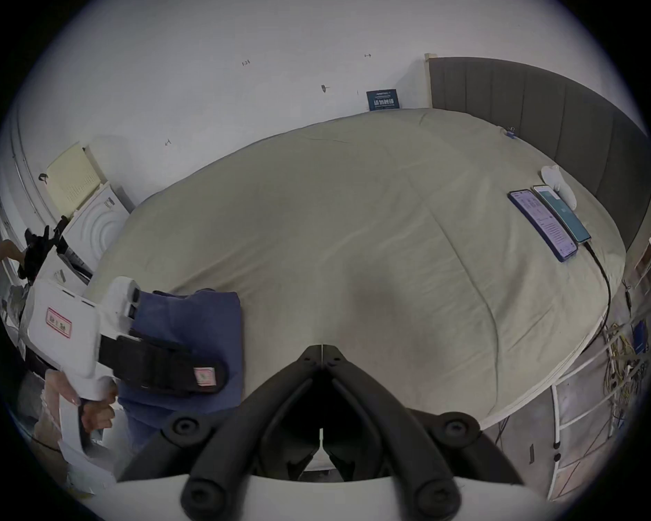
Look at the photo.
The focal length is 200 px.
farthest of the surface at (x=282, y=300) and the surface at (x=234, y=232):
the surface at (x=234, y=232)
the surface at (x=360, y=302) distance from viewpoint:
20.4 cm
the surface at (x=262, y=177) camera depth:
47.1 cm
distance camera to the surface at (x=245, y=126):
86.1 cm
